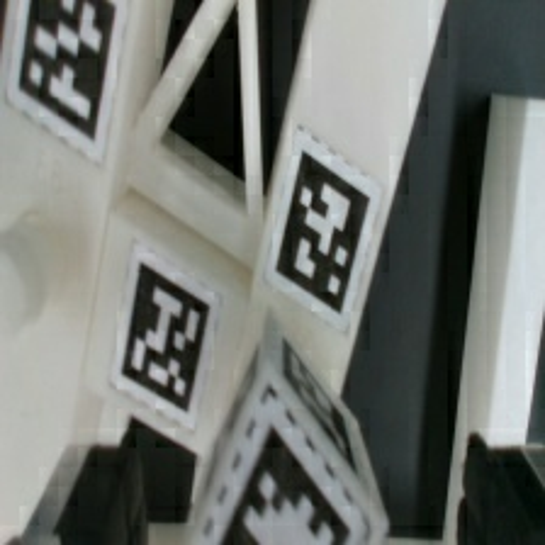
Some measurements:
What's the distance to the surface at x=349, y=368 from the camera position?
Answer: 21.9 centimeters.
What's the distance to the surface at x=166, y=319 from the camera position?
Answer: 10.8 centimeters.
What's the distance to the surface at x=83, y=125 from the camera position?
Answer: 9.9 centimeters.
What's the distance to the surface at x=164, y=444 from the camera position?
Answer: 22.5 centimeters.
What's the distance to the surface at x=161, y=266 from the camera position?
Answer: 10.6 centimeters.
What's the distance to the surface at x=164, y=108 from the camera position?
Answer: 10.8 centimeters.
